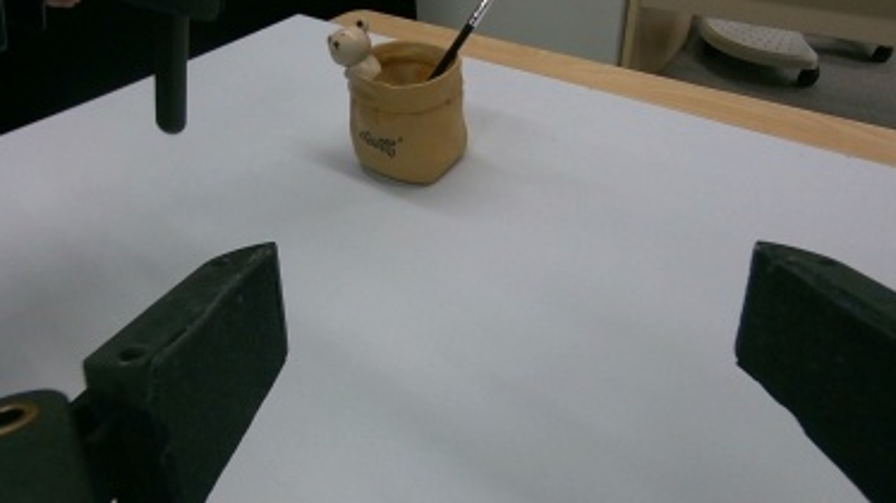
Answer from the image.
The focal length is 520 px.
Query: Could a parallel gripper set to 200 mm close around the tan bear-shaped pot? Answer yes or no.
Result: yes
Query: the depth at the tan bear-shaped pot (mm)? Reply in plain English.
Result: The scene depth at the tan bear-shaped pot is 332 mm.
